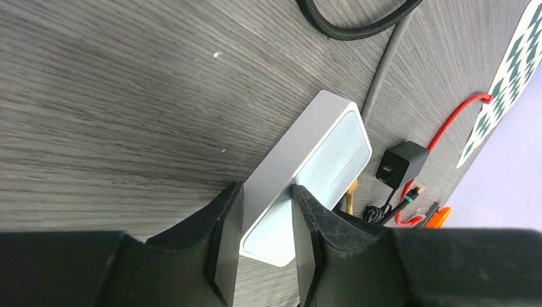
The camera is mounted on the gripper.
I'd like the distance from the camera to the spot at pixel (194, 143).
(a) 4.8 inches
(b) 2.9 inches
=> a
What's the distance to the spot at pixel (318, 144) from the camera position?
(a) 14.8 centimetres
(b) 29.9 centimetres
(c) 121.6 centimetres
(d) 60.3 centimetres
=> a
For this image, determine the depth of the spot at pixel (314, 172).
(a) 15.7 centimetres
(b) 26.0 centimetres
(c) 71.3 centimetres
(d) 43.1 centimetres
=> a
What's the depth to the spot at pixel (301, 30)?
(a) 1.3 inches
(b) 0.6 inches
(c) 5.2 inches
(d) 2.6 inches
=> c
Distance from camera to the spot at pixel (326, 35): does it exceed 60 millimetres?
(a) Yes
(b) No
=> a
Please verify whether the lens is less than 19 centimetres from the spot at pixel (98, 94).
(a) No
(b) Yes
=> b
